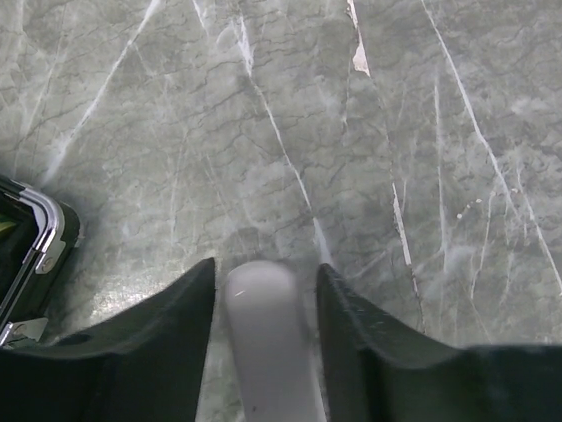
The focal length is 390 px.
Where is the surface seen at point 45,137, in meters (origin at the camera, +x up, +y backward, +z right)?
(0.035, -0.187, -0.113)

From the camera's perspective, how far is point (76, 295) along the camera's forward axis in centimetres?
17.7

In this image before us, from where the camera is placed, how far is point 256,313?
0.173 meters

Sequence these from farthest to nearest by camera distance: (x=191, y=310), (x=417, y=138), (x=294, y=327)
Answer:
(x=417, y=138), (x=294, y=327), (x=191, y=310)

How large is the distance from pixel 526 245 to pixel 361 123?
103 mm

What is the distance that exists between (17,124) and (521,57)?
0.258 meters

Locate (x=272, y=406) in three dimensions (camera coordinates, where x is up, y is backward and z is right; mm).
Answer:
(-87, -170, -4)

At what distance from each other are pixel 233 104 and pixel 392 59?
0.281ft

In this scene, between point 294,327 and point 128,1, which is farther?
point 128,1

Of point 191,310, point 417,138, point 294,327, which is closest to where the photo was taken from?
point 191,310

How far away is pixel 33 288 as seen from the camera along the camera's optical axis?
0.147 m

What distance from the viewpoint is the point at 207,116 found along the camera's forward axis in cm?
19.3

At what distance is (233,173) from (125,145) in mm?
54

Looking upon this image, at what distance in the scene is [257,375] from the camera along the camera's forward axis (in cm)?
17.1

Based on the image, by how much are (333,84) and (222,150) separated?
6.6cm

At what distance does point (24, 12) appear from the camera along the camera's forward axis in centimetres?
19.6

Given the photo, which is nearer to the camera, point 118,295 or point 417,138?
point 118,295

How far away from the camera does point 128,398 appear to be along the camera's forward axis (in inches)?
2.59

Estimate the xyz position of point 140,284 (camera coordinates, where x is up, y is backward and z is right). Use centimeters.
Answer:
(-3.4, -17.9, -6.5)

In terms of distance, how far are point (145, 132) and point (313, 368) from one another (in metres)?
0.137

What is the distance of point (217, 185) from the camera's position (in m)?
0.189

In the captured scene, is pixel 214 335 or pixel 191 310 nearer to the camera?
pixel 191 310

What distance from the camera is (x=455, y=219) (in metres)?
0.193
